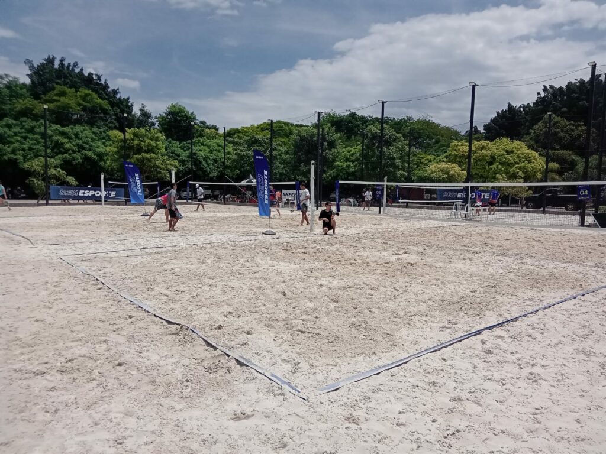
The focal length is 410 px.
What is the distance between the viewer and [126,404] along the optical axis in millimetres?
3070

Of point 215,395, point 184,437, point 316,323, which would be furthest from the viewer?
point 316,323

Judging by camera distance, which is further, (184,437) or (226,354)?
(226,354)

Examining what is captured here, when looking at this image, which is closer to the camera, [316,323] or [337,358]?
[337,358]

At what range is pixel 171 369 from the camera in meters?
3.62

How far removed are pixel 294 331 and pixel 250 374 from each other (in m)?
1.01

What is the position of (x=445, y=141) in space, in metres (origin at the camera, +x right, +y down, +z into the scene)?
(17.96, -10.75, 52.06)

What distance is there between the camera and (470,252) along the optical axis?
30.5 ft

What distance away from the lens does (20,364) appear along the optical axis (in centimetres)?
361

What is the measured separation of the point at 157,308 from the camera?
16.8ft

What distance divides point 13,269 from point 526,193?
101 ft

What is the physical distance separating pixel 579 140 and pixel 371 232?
35262mm

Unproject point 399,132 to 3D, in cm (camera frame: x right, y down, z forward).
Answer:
(1269, -1253, 5466)

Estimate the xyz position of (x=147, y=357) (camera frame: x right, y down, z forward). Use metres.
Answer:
(-1.44, 1.21, 3.82)

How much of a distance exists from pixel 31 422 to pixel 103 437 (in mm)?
571

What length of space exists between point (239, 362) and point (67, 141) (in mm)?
37850

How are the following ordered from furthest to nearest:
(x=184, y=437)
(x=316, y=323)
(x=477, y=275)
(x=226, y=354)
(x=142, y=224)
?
(x=142, y=224) > (x=477, y=275) > (x=316, y=323) > (x=226, y=354) > (x=184, y=437)

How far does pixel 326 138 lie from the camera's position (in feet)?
125

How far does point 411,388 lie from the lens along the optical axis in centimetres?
335

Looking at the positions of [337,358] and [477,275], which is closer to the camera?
[337,358]

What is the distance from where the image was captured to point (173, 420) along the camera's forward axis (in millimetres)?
2867

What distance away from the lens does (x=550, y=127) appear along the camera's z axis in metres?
26.1

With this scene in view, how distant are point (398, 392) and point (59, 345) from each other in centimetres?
319
